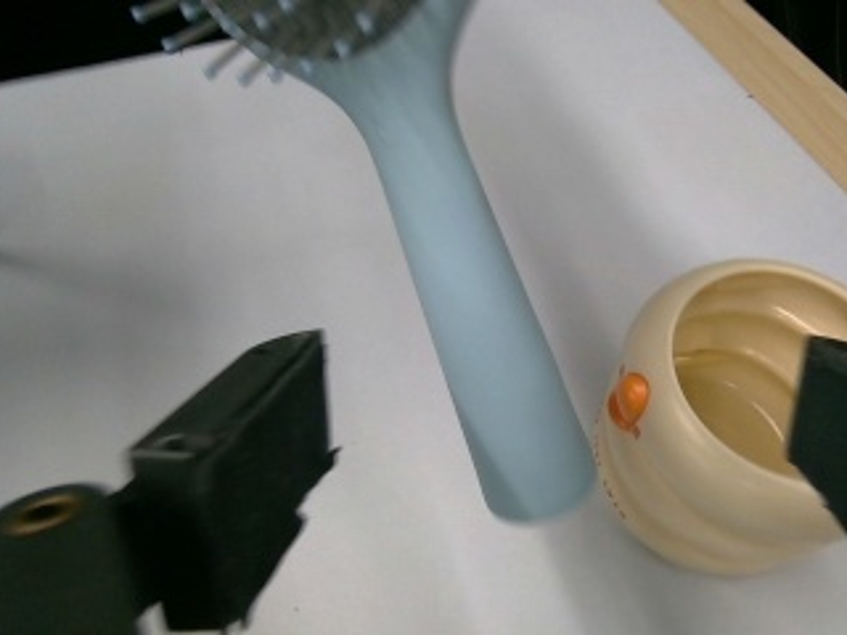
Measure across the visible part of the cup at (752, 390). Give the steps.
Physical span ≈ 12.2 cm
Endpoints: (679, 561), (804, 272)
Span in pixels = √((804 − 679)² + (561 − 272)²) = 315 px
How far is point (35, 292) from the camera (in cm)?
31.8
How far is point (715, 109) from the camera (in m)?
0.405
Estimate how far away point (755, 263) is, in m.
0.209
